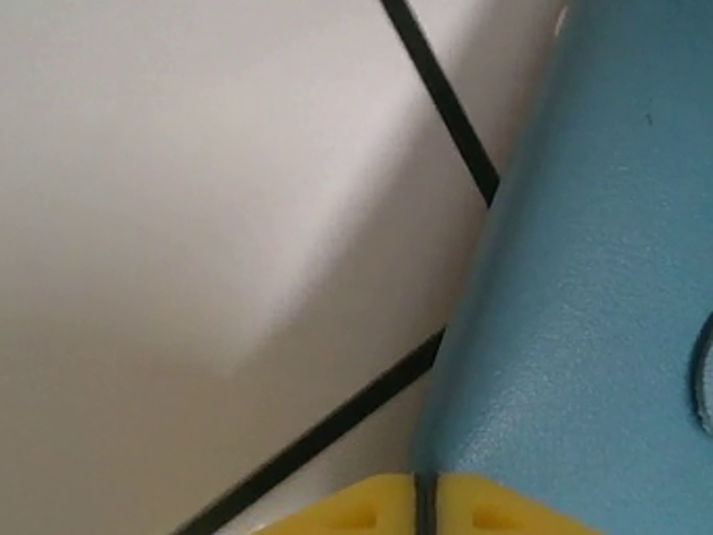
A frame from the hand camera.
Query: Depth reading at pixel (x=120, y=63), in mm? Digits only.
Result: 103
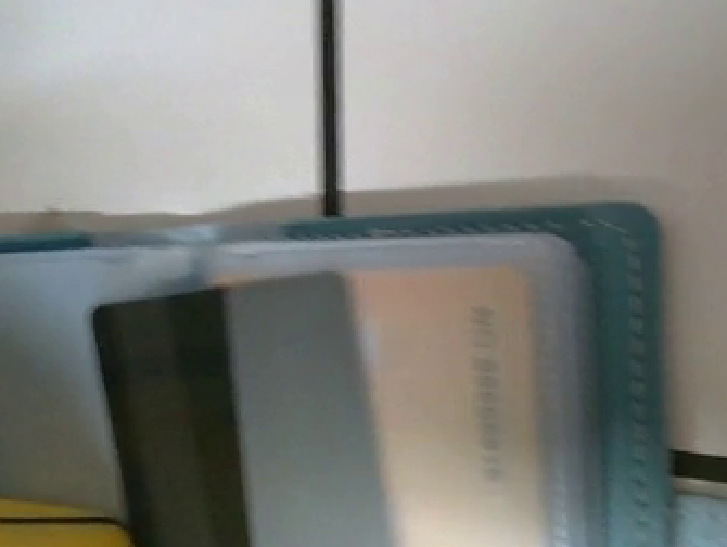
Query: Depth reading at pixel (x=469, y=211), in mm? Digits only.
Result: 129
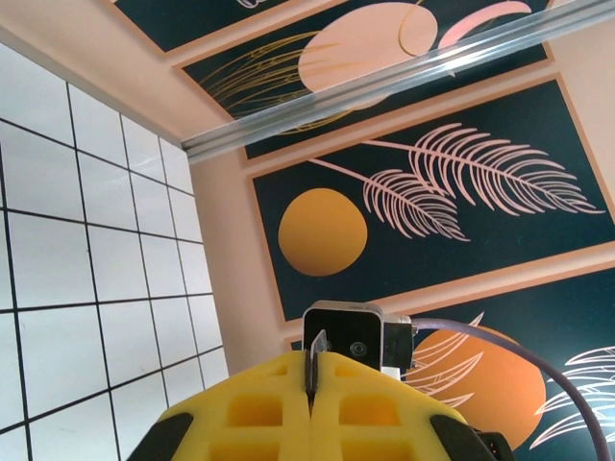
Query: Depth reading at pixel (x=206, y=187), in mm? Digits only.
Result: 837
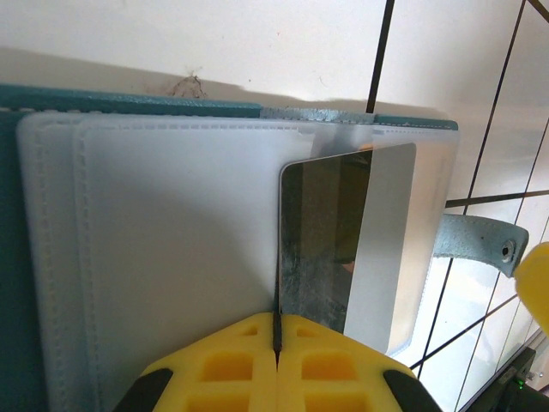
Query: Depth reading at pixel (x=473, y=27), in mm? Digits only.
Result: 135
